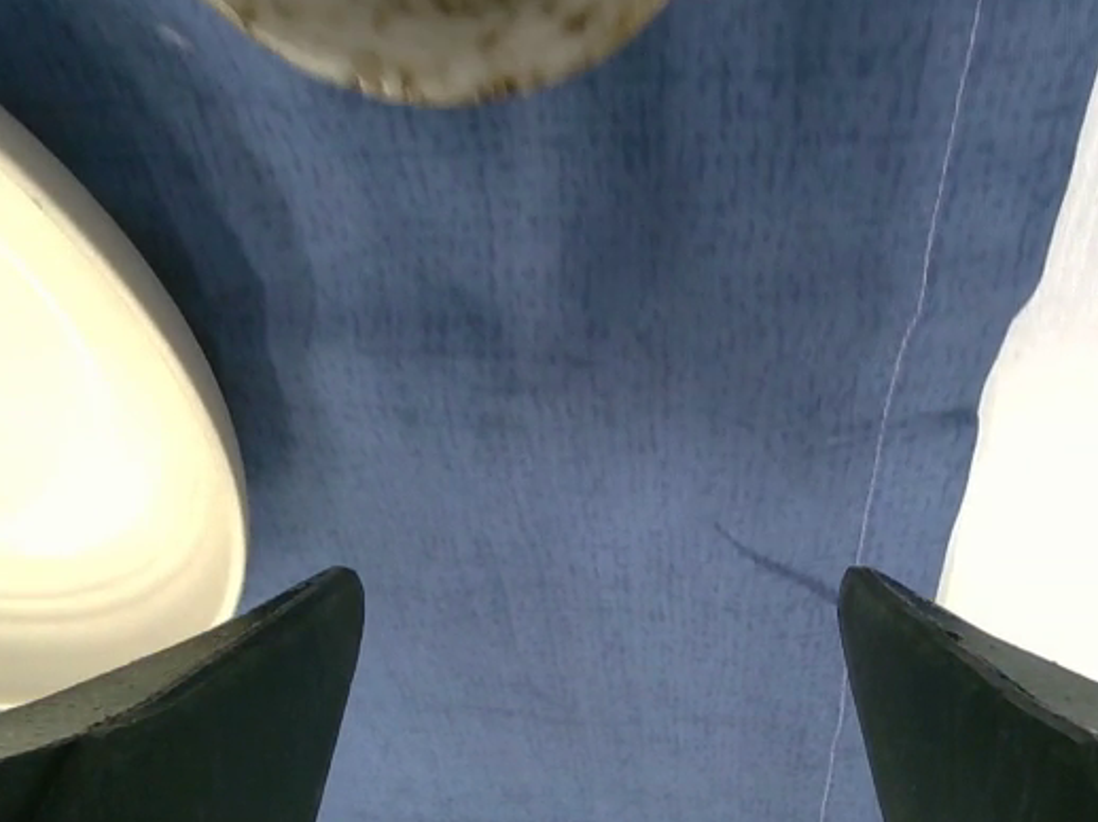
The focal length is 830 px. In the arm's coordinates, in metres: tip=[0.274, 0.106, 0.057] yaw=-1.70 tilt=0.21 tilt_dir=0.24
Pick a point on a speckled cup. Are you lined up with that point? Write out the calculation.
Speckled cup: at (429, 28)
Spot straight below the gripper: (613, 455)
Gap right in the image ~ -0.021 m
Gap up in the image ~ 0.087 m
Image right, in the arm's axes = (cos(yaw), sin(yaw)) = (cos(-1.70), sin(-1.70)) = (-0.129, -0.992)
Image up, in the arm's axes = (-sin(yaw), cos(yaw)) = (0.992, -0.129)
Move = gap right * image right + gap up * image up = -0.021 * (-0.129, -0.992) + 0.087 * (0.992, -0.129) = (0.089, 0.010) m
Goal = tip + move = (0.274, 0.106) + (0.089, 0.010) = (0.363, 0.116) m
Length of the move = sqrt(0.089**2 + 0.010**2) = 0.090 m
Lined up (within 0.02 m)? 0.090 >= 0.02, so no
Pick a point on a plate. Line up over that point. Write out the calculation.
Plate: at (94, 492)
Spot straight below the gripper: (613, 455)
Gap right in the image ~ -0.126 m
Gap up in the image ~ -0.023 m
Image right, in the arm's axes = (cos(yaw), sin(yaw)) = (cos(-1.70), sin(-1.70)) = (-0.129, -0.992)
Image up, in the arm's axes = (-sin(yaw), cos(yaw)) = (0.992, -0.129)
Move = gap right * image right + gap up * image up = -0.126 * (-0.129, -0.992) + (-0.023) * (0.992, -0.129) = (-0.007, 0.128) m
Goal = tip + move = (0.274, 0.106) + (-0.007, 0.128) = (0.267, 0.234) m
Length of the move = sqrt((-0.007)**2 + 0.128**2) = 0.128 m
Lined up before the move (within 0.02 m)? 0.128 >= 0.02, so no
